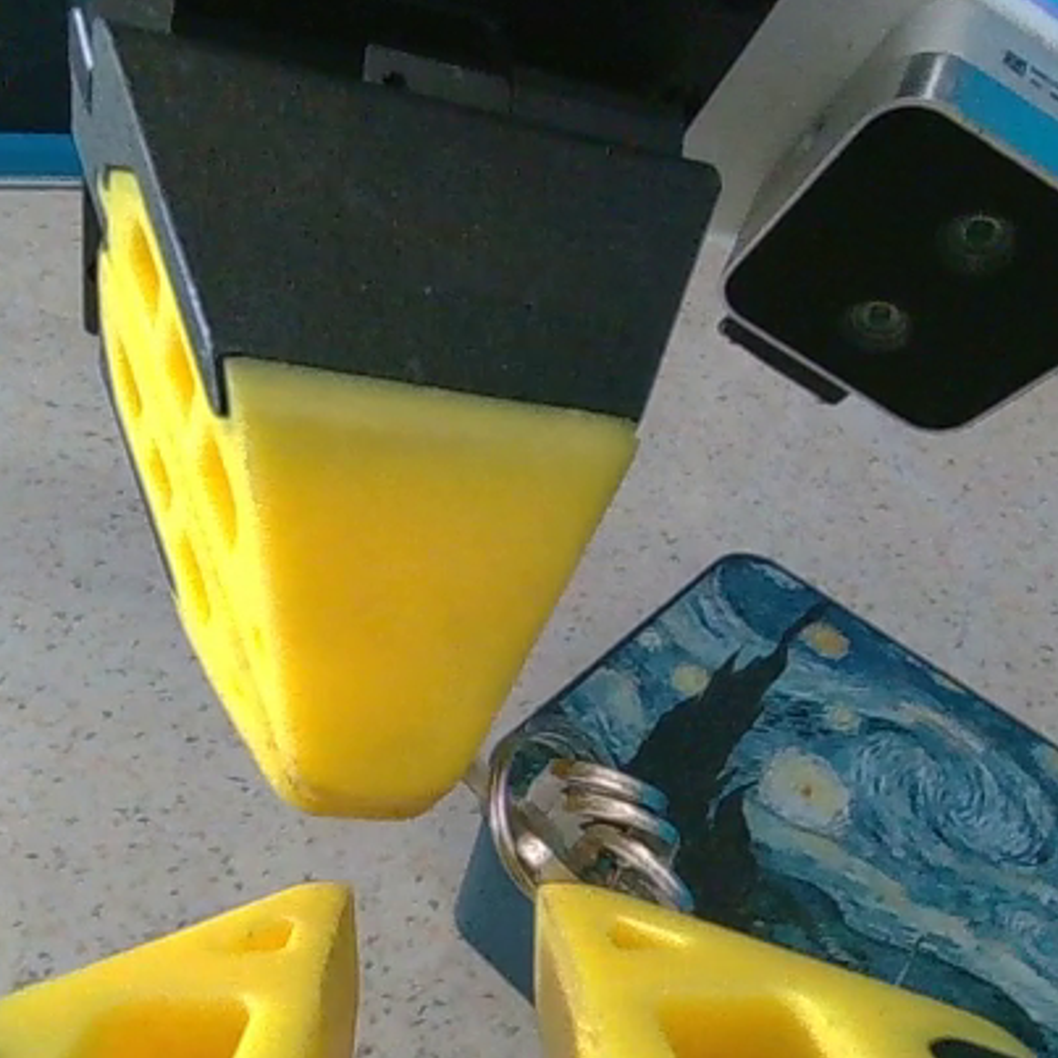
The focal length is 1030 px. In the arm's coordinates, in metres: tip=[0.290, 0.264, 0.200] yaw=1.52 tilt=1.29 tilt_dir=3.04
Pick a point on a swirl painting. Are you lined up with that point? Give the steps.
Swirl painting: pixel (901, 807)
Spot straight below the gripper: below the image
Error right in the image ≈ 0.135 m
Error up in the image ≈ 0.100 m
Image right, in the arm's axes = (cos(yaw), sin(yaw)) = (cos(1.52), sin(1.52)) = (0.051, 0.999)
Image up, in the arm's axes = (-sin(yaw), cos(yaw)) = (-0.999, 0.051)
Move = error right × image right + error up × image up = 0.135 × (0.051, 0.999) + 0.100 × (-0.999, 0.051) = (-0.093, 0.140) m
Goal = tip + move = (0.290, 0.264) + (-0.093, 0.140) = (0.197, 0.404) m
Distance to move = √((-0.093)² + 0.140²) = 0.168 m
Lined up (within 0.02 m)? 0.168 ≥ 0.02, so no
